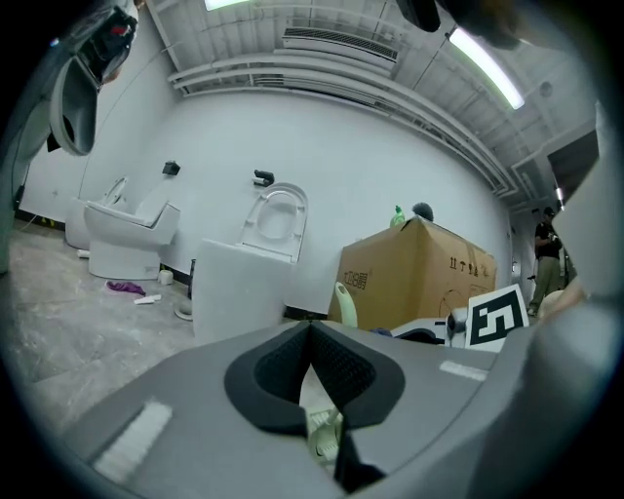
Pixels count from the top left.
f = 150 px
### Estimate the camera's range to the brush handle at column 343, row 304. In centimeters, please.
Close to 20 centimeters.

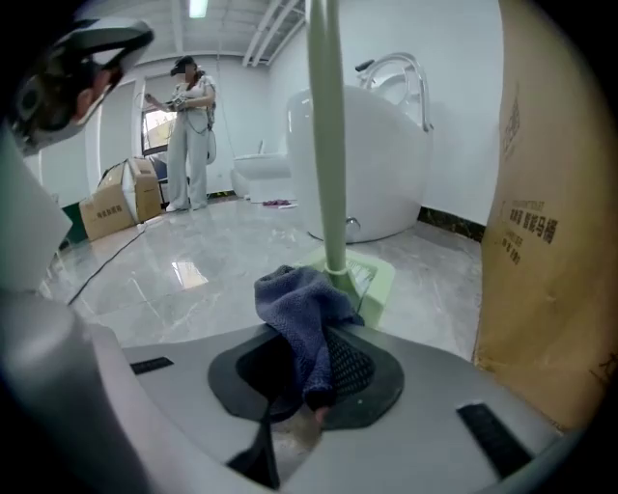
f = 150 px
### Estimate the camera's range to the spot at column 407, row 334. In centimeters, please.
Close to 17 centimeters.

